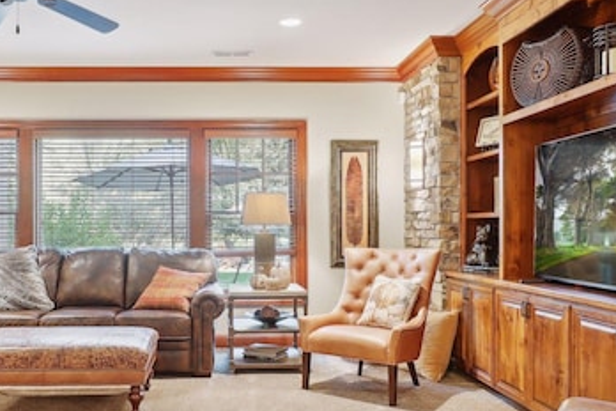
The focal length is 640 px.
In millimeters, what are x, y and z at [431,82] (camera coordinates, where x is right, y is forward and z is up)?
(991, 5542, 1011)

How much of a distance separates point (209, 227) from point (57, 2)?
9.59 ft

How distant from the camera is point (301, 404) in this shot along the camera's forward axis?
4.10 m

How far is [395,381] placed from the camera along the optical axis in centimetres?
415

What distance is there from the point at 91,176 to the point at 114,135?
0.44 meters

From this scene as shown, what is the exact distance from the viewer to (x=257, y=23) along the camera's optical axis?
476 cm

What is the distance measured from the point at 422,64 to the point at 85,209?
10.8 ft

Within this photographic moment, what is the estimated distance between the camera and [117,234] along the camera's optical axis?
5853mm

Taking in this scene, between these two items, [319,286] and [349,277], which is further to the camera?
[319,286]

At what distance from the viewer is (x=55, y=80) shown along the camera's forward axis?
578 centimetres

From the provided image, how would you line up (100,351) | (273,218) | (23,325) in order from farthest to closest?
(273,218) > (23,325) > (100,351)

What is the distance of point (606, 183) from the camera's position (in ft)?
12.0

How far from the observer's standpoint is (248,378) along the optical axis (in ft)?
15.8

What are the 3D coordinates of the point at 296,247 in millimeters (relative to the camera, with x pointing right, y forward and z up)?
(-125, 6101, -399)

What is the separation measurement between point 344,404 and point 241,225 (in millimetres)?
2374

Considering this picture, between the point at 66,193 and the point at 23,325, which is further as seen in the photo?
the point at 66,193

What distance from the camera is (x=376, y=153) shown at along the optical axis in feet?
20.4

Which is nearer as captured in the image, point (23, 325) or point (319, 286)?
point (23, 325)

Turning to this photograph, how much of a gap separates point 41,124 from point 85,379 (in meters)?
3.12

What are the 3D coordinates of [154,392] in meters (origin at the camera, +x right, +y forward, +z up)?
(-1.06, 4.27, -1.29)

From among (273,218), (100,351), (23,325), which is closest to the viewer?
(100,351)

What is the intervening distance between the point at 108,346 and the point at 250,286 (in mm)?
2034

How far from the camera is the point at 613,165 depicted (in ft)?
11.9
